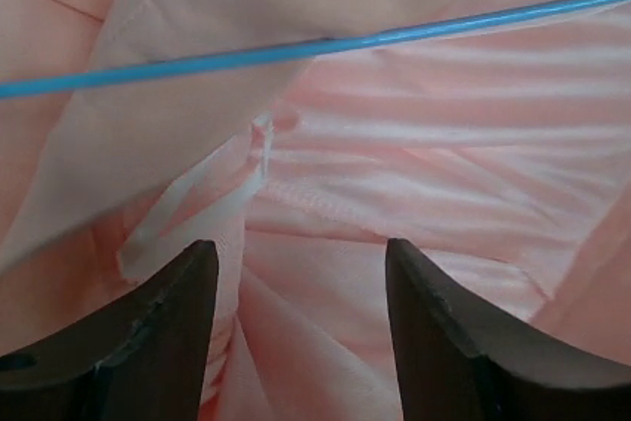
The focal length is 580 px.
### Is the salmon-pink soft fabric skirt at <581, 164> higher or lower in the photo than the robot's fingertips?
Higher.

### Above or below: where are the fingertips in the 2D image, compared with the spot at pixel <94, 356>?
Above.

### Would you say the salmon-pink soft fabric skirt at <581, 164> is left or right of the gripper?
right

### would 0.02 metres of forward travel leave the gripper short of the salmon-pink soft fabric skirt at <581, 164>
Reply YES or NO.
YES.

